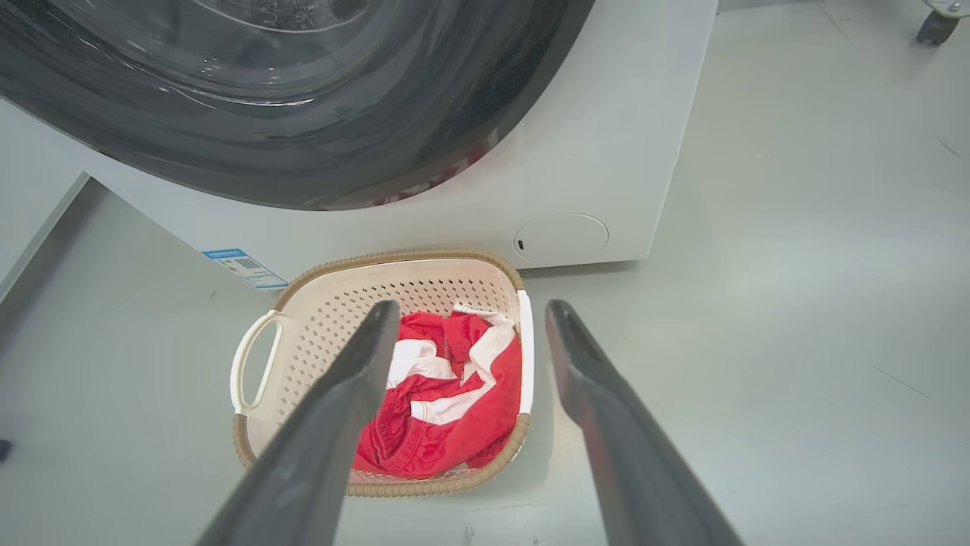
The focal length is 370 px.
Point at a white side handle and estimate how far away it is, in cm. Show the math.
Pixel: (274, 317)
Edges: (237, 413), (268, 312)
Apparent size = √((268 - 237)² + (413 - 312)²) = 106 px
Physical size ≈ 11.0 cm
Depth = focal length × physical size / apparent size = 370 × 11.0 / 106 = 38.4 cm
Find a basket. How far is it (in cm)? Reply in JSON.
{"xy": [439, 277], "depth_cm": 44.3}
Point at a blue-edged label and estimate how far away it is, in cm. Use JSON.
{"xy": [233, 258], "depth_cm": 52.6}
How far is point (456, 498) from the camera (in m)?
0.420
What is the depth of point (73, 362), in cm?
70.6
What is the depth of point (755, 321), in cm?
44.1
